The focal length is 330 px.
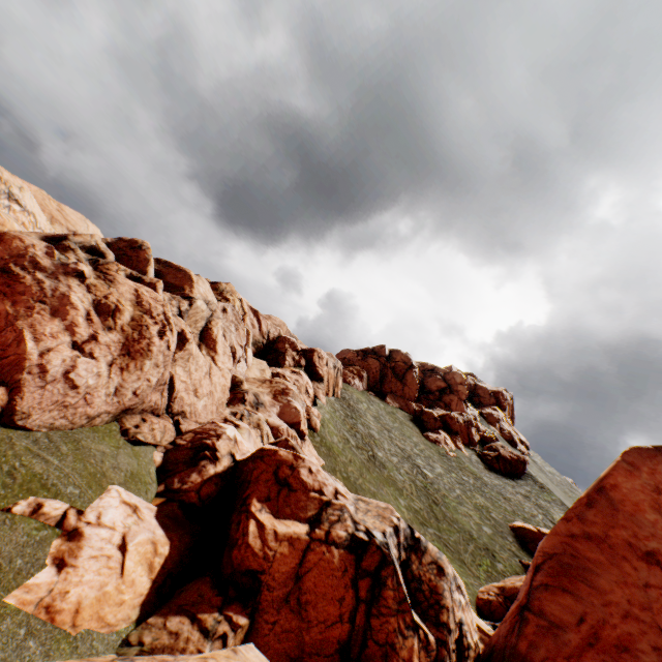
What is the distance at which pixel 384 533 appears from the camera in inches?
502

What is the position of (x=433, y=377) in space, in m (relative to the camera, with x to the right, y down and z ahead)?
(23.20, 10.38, 74.62)

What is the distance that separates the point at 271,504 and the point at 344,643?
4.64 meters

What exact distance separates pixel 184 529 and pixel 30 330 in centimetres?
860

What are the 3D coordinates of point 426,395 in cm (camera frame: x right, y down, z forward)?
(2069, 1398, 7156)

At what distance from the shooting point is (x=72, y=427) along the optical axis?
1116cm

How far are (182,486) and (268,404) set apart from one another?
14.8 m

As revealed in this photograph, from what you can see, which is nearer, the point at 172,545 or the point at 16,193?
the point at 172,545

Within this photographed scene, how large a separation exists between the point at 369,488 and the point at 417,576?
1859 cm

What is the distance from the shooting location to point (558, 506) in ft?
156

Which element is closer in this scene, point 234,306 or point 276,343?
point 234,306

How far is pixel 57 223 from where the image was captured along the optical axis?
238 feet

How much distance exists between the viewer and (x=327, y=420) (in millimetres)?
36625

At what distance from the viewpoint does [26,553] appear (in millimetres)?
7969

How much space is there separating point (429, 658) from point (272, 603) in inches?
219

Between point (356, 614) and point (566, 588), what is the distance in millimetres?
8110

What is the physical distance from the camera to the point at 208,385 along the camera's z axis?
19.2 m

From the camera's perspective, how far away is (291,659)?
957 centimetres

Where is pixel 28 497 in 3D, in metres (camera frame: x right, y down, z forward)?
(-8.08, 4.44, 8.84)

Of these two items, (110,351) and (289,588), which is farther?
(110,351)

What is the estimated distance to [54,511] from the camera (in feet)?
29.1

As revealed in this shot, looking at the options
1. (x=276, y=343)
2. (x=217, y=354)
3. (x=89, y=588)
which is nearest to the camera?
(x=89, y=588)

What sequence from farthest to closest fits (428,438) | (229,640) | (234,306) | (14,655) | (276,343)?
(428,438) → (276,343) → (234,306) → (229,640) → (14,655)
